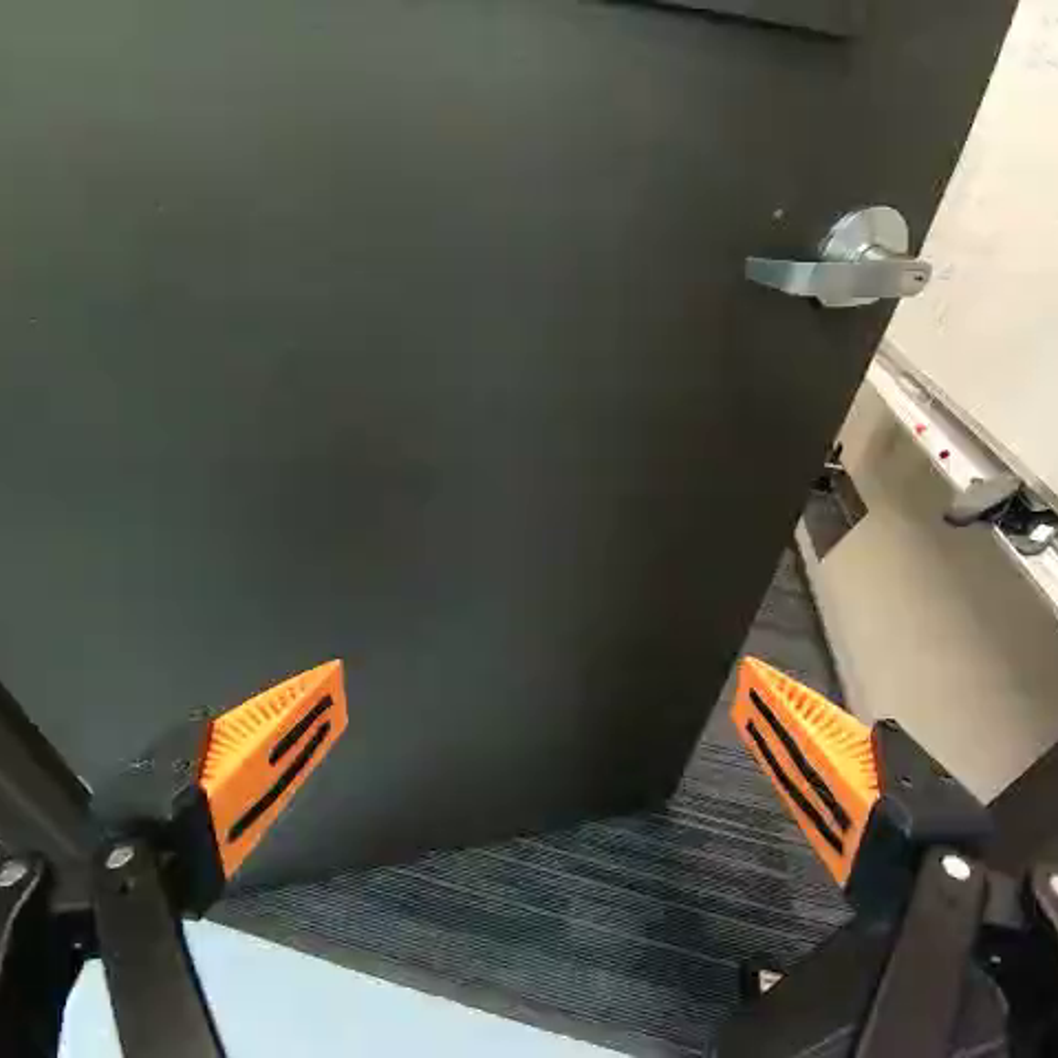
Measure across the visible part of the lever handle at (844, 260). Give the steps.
Real span ≈ 15.3 cm
Endpoints: (750, 279), (906, 248)
Span in pixels = sqrt((906 - 750)^2 + (279 - 248)^2) = 159 px
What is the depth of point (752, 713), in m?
0.172
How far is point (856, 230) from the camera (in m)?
0.474
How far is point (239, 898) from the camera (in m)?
0.930
